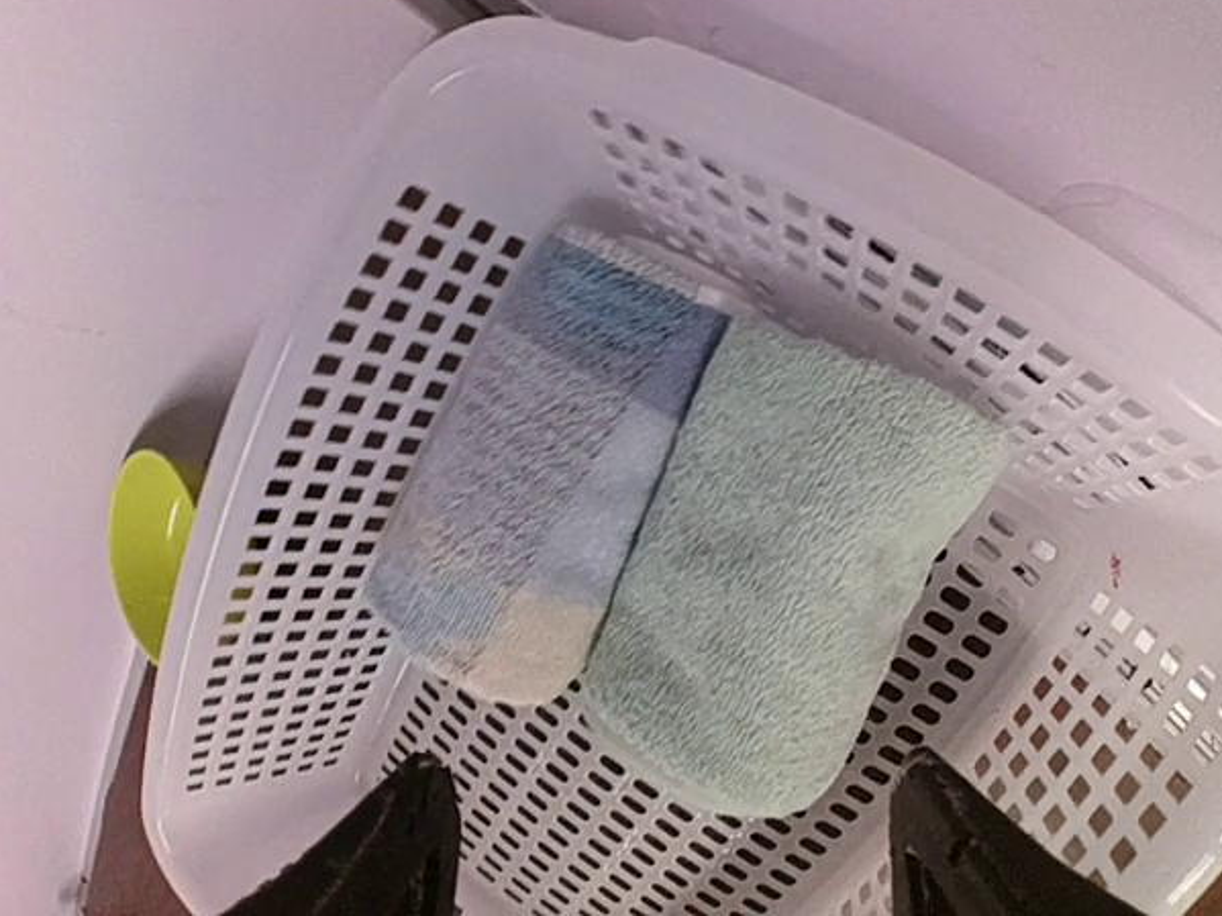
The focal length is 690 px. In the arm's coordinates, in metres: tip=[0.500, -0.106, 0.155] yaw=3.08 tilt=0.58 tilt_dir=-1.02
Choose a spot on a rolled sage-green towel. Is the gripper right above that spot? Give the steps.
Rolled sage-green towel: at (802, 590)
Where the gripper would land: (777, 659)
Gap right in the picture ≈ 0.007 m
Gap up in the picture ≈ 0.018 m
Picture right, in the arm's axes = (cos(yaw), sin(yaw)) = (cos(3.08), sin(3.08)) = (-0.998, 0.062)
Picture up, in the arm's axes = (-sin(yaw), cos(yaw)) = (-0.062, -0.998)
Move = gap right × picture right + gap up × picture up = 0.007 × (-0.998, 0.062) + 0.018 × (-0.062, -0.998) = (-0.008, -0.018) m
Goal = tip + move = (0.500, -0.106) + (-0.008, -0.018) = (0.492, -0.124) m
Length of the move = √((-0.008)² + (-0.018)²) = 0.01970 m
Lined up (within 0.02 m)? 0.01970 < 0.02, so yes
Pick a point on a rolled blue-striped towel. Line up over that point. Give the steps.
Rolled blue-striped towel: at (547, 468)
Where the gripper would land: (777, 659)
Gap right in the picture ≈ -0.062 m
Gap up in the picture ≈ 0.048 m
Picture right, in the arm's axes = (cos(yaw), sin(yaw)) = (cos(3.08), sin(3.08)) = (-0.998, 0.062)
Picture up, in the arm's axes = (-sin(yaw), cos(yaw)) = (-0.062, -0.998)
Move = gap right × picture right + gap up × picture up = -0.062 × (-0.998, 0.062) + 0.048 × (-0.062, -0.998) = (0.059, -0.052) m
Goal = tip + move = (0.500, -0.106) + (0.059, -0.052) = (0.559, -0.158) m
Length of the move = √(0.059² + (-0.052)²) = 0.079 m
Already lined up (within 0.02 m)? 0.079 ≥ 0.02, so no
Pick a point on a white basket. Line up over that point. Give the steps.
White basket: at (302, 549)
Where the gripper would land: (777, 659)
Gap right in the picture ≈ -0.149 m
Gap up in the picture ≈ 0.022 m
Picture right, in the arm's axes = (cos(yaw), sin(yaw)) = (cos(3.08), sin(3.08)) = (-0.998, 0.062)
Picture up, in the arm's axes = (-sin(yaw), cos(yaw)) = (-0.062, -0.998)
Move = gap right × picture right + gap up × picture up = -0.149 × (-0.998, 0.062) + 0.022 × (-0.062, -0.998) = (0.147, -0.031) m
Goal = tip + move = (0.500, -0.106) + (0.147, -0.031) = (0.647, -0.137) m
Length of the move = √(0.147² + (-0.031)²) = 0.150 m
Already lined up (within 0.02 m)? 0.150 ≥ 0.02, so no
